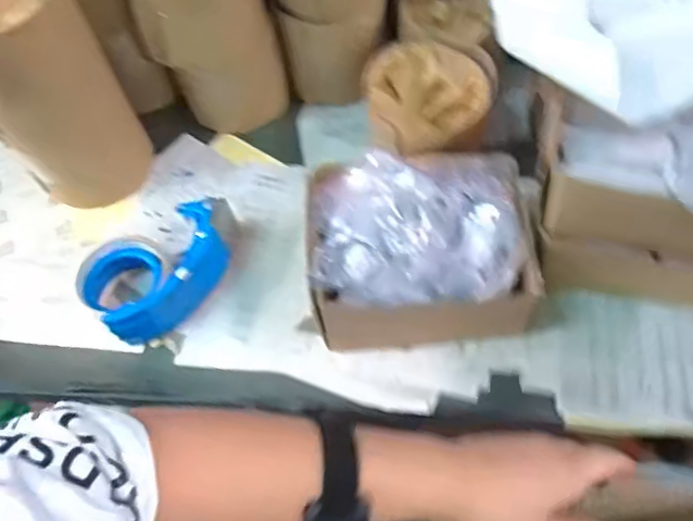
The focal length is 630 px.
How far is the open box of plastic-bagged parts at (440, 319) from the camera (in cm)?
55.6
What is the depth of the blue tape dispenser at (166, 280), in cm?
60.3
